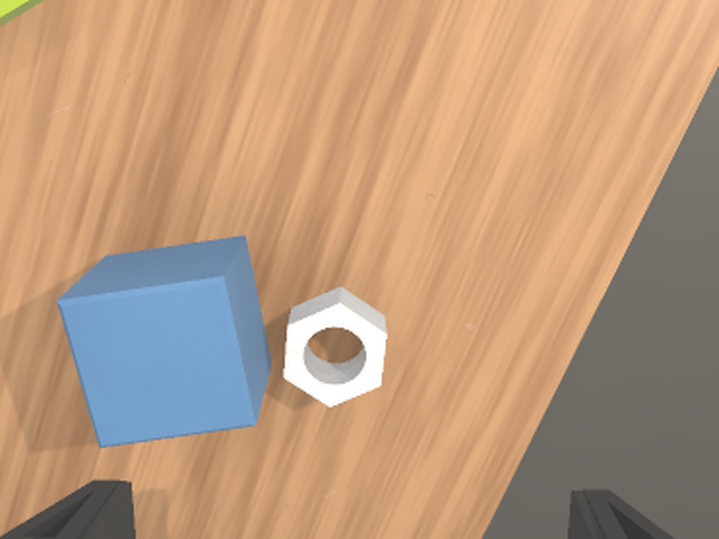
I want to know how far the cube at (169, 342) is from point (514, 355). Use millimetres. around 121 mm
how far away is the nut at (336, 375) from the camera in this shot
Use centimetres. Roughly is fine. around 26 cm
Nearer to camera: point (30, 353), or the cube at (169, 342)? the cube at (169, 342)
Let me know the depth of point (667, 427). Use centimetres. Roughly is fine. around 28 cm
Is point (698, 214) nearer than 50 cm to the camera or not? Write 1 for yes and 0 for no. 1
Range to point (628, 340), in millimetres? around 267 mm
